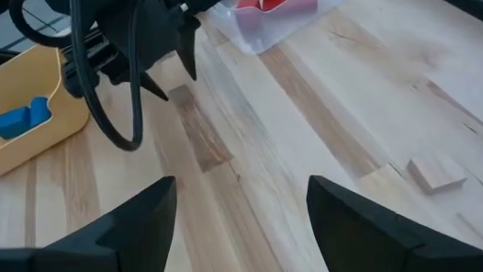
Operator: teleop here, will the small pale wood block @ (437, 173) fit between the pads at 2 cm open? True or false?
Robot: false
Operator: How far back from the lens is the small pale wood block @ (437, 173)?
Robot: around 25.3 cm
